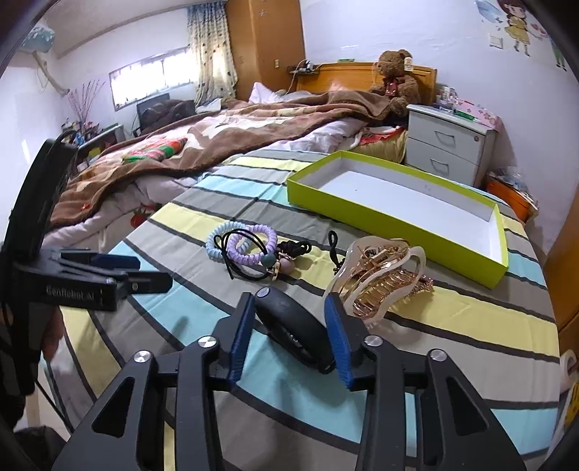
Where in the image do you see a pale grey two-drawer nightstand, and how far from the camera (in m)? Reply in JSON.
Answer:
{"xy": [448, 148], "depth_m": 0.721}

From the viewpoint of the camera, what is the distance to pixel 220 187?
352mm

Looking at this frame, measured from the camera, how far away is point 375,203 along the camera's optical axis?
10.92 inches

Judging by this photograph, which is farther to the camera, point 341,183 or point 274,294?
point 341,183

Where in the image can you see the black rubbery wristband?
(293, 335)

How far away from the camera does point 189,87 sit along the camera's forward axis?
78.87 inches

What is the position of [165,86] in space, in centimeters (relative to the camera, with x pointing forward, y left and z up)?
(188.6, 147.4, 190.0)

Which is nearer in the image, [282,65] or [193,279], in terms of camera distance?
[193,279]

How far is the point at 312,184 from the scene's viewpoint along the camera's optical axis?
12.45 inches

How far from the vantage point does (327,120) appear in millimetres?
785

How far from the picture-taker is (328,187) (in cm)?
31.5

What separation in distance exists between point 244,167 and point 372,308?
0.358 meters

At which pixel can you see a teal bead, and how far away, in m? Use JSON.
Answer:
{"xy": [269, 259], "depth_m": 0.190}

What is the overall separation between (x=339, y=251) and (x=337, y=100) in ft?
3.810

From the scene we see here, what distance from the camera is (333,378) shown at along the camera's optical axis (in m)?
0.128

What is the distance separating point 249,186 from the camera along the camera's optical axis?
1.125 ft

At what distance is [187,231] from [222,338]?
0.220 metres

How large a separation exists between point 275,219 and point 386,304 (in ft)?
0.544

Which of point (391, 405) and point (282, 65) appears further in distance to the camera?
point (282, 65)

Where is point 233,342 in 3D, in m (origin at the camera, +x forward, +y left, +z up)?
(0.078, 0.021, -0.038)
